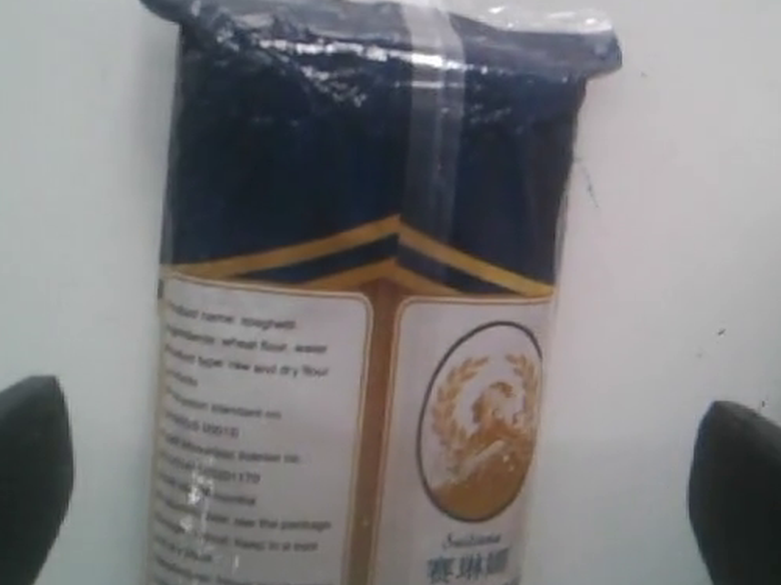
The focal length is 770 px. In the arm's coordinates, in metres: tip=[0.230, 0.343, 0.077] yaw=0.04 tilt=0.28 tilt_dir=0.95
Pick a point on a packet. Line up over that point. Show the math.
Packet: at (363, 304)
Where the gripper would land: (362, 400)
Error right in the image ≈ 0.001 m
Error up in the image ≈ 0.019 m
Image right, in the arm's axes = (cos(yaw), sin(yaw)) = (cos(0.04), sin(0.04)) = (0.999, 0.040)
Image up, in the arm's axes = (-sin(yaw), cos(yaw)) = (-0.040, 0.999)
Move = error right × image right + error up × image up = 0.001 × (0.999, 0.040) + 0.019 × (-0.040, 0.999) = (0.000, 0.019) m
Goal = tip + move = (0.230, 0.343) + (0.000, 0.019) = (0.230, 0.362) m
Length of the move = √(0.000² + 0.019²) = 0.019 m
Already lined up (within 0.02 m)? 0.019 < 0.02, so yes
